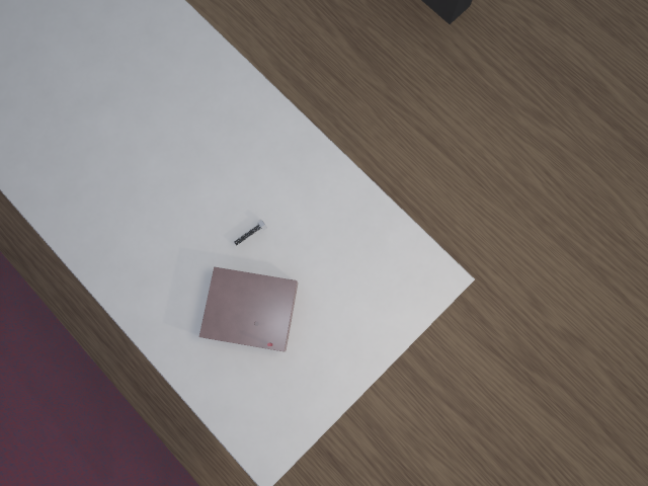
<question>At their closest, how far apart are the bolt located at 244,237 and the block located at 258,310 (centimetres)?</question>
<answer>4.6 centimetres</answer>
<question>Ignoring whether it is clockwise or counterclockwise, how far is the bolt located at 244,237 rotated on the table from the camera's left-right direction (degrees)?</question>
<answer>36°</answer>
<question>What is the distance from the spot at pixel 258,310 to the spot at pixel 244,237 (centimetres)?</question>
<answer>13.9 centimetres</answer>
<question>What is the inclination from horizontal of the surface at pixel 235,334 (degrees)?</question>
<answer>0°</answer>
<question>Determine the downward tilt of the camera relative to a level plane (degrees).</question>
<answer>78°</answer>
